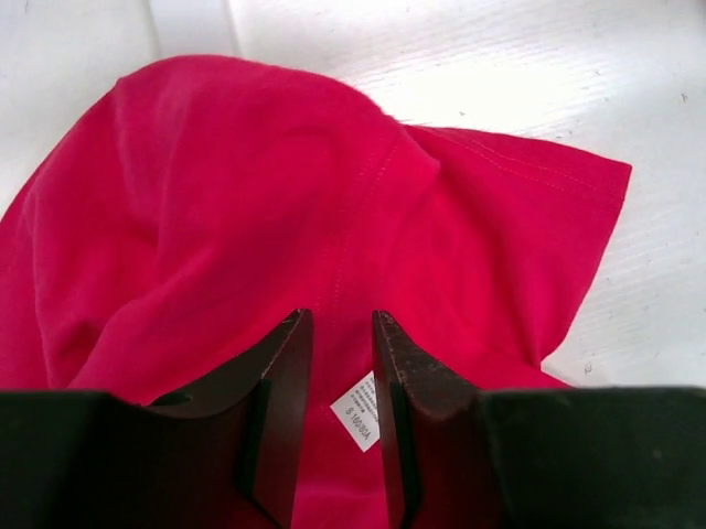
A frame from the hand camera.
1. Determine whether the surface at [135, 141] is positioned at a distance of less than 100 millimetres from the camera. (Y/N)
N.
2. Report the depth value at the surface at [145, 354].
Around 147 millimetres.
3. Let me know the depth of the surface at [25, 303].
Around 184 millimetres.
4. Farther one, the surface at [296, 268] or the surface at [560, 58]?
The surface at [560, 58].
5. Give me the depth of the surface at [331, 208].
Around 152 millimetres.
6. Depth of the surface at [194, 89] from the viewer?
Around 143 millimetres.
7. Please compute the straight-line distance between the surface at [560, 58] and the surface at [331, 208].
Around 131 millimetres.
